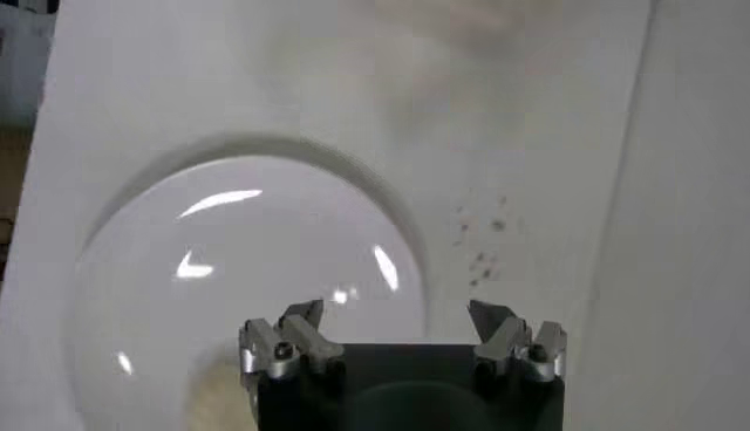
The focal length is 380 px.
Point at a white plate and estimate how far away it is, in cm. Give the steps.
Position in the image: (253, 235)
Edges: (67, 344), (389, 220)
Span in the image = sqrt((389 - 67)^2 + (344 - 220)^2) = 345 px
Physical span: about 30.4 cm
Distance from the camera = focal length * physical span / span in the image = 380 * 30.4 / 345 = 33.5 cm
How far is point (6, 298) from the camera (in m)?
0.328
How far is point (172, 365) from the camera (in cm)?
36.0
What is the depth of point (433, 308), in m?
0.431
